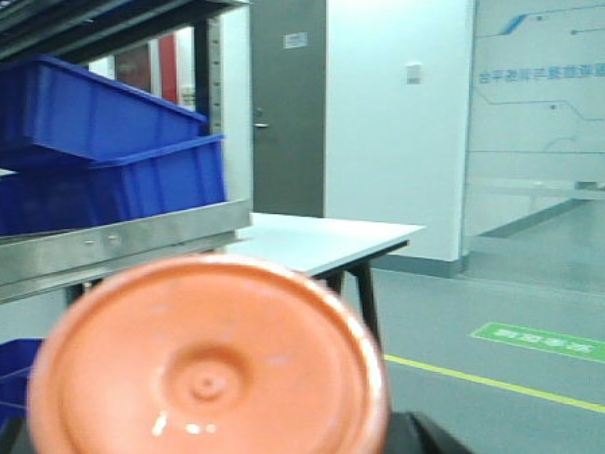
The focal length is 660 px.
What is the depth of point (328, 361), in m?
0.086
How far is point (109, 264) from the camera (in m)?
1.088
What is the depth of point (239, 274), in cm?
9.5
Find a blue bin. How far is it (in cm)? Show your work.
Pixel: (39, 112)
Edges: (73, 64), (86, 161)
Size in pixels = √((86 − 73)² + (161 − 64)²) = 98 px
True size ≈ 16.8 cm
Distance = focal length × true size ÷ size in pixels = 660 × 16.8 ÷ 98 = 113.1 cm
